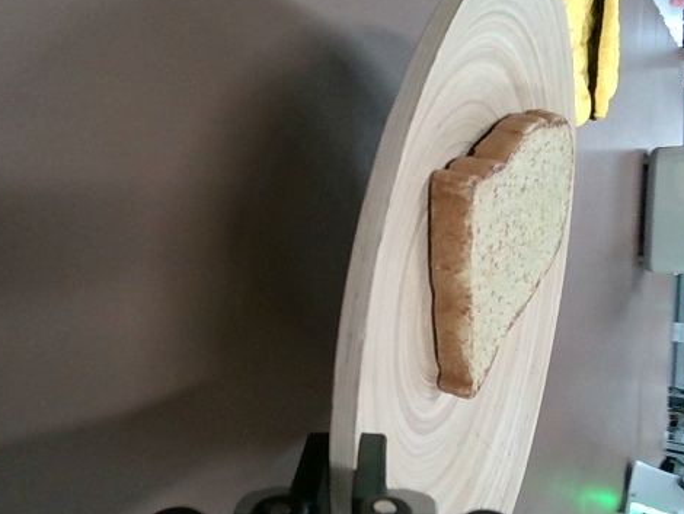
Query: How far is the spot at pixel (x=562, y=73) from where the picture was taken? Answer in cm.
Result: 29.8
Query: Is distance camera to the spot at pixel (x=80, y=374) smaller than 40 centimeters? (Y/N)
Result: Y
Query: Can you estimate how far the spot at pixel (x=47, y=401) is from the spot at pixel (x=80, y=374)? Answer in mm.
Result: 12
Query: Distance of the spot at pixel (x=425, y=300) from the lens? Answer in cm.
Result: 22.3
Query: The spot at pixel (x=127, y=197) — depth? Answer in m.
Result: 0.198
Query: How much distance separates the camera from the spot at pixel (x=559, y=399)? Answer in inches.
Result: 25.6
